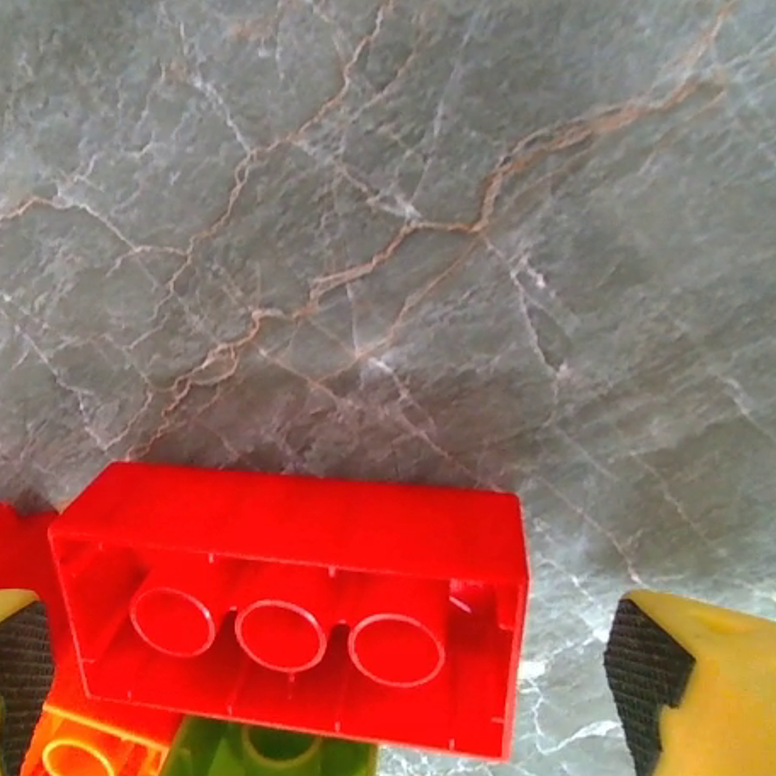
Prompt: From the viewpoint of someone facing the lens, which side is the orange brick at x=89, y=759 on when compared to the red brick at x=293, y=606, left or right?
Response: right

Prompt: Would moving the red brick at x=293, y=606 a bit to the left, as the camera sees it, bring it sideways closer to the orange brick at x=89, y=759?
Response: yes

